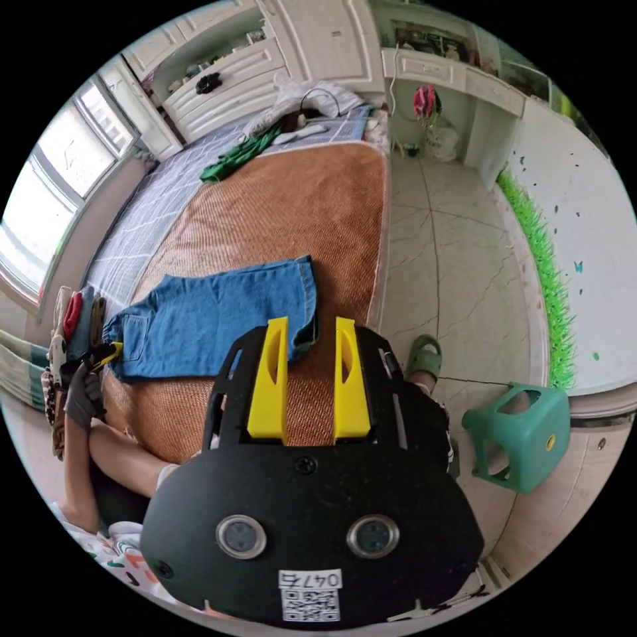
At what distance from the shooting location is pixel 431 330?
0.877m

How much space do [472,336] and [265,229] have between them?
1091mm

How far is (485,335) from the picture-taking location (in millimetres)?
807

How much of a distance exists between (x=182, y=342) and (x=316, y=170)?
59.6cm

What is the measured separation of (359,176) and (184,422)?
2.411 feet

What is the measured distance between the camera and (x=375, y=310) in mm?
308

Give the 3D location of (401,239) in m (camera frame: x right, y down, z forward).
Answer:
(0.516, -0.527, 1.046)

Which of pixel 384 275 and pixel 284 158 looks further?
pixel 284 158

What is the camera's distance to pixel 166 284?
0.406 meters

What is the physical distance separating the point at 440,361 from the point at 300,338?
0.792 metres

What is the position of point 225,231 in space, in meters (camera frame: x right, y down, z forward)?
(-0.266, -0.258, 0.451)

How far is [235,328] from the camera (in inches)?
12.97

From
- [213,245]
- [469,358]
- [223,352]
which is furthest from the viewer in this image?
[469,358]

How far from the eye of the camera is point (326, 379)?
274mm

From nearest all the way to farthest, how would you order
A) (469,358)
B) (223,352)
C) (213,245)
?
(223,352), (213,245), (469,358)

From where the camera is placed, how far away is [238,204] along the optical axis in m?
0.488

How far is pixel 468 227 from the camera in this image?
0.996 metres

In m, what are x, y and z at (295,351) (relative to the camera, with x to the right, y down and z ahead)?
(-0.038, 0.043, 0.288)

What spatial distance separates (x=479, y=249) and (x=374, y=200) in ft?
3.701

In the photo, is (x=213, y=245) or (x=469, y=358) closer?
(x=213, y=245)

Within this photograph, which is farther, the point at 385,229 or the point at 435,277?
the point at 435,277

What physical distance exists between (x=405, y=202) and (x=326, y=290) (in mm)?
1309

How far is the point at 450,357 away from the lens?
820mm
